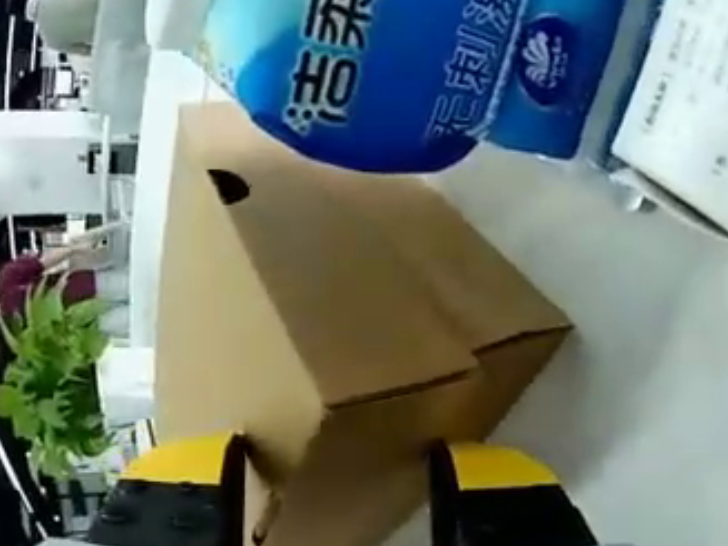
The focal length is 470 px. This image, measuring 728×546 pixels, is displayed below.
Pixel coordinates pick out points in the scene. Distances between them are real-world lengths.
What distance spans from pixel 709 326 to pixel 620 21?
82 millimetres

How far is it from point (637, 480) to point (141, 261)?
1.08 m

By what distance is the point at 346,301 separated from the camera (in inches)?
4.34

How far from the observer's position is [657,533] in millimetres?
111

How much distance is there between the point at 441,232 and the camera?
0.16 m

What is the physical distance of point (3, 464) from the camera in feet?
12.61

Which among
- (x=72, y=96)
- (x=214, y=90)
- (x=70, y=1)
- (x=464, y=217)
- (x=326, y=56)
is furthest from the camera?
(x=72, y=96)

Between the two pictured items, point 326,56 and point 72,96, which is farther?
point 72,96

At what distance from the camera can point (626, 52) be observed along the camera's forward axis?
95 millimetres

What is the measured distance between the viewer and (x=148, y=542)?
6.3 cm

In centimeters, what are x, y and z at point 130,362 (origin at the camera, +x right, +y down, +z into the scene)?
(-42.8, 17.3, 78.8)

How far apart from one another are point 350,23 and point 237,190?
8.6cm

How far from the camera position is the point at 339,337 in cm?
9.9

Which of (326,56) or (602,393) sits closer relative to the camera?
(326,56)

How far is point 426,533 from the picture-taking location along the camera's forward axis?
0.675 feet

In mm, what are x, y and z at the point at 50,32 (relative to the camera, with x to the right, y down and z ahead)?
(-1734, -1324, 1937)

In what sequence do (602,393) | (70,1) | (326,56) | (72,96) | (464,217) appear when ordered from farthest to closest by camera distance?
(72,96) > (70,1) > (464,217) > (602,393) > (326,56)

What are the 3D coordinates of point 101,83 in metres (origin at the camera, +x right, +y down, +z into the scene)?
(-0.743, -0.533, 1.110)

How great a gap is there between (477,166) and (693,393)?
0.11 metres

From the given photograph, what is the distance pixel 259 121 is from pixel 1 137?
18.604 ft

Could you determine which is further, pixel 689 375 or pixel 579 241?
pixel 579 241

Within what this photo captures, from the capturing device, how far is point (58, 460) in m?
0.69

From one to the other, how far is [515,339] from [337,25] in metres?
0.09
